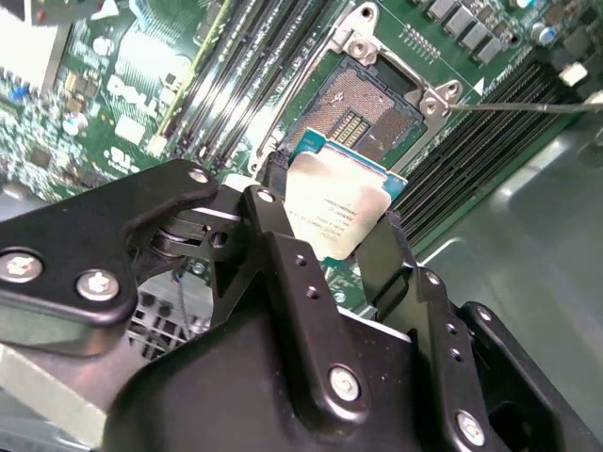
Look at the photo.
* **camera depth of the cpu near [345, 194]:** 144 millimetres
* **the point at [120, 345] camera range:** 64 millimetres
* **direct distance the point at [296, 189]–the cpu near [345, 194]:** 19 millimetres
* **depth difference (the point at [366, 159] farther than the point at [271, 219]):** 44 millimetres
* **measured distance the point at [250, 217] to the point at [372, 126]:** 114 millimetres
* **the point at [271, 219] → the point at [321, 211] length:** 50 millimetres
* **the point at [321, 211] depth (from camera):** 148 millimetres
